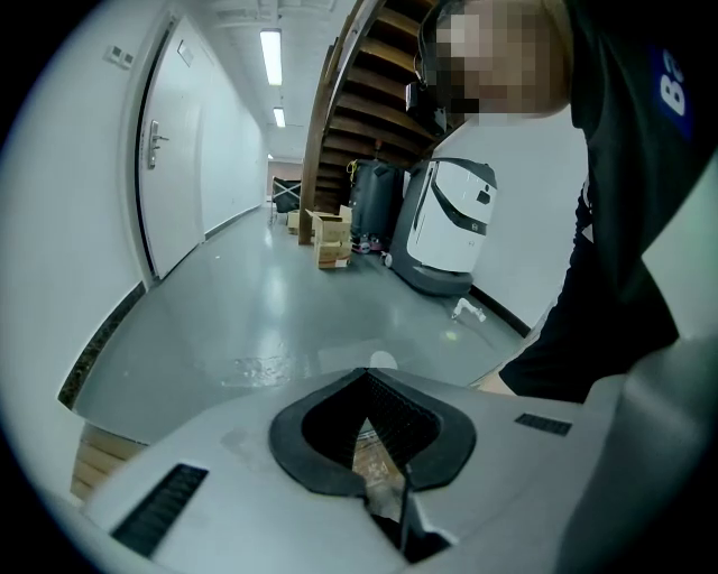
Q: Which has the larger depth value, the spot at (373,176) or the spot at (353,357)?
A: the spot at (373,176)
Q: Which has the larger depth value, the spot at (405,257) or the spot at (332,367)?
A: the spot at (405,257)
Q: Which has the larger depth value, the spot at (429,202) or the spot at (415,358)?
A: the spot at (429,202)
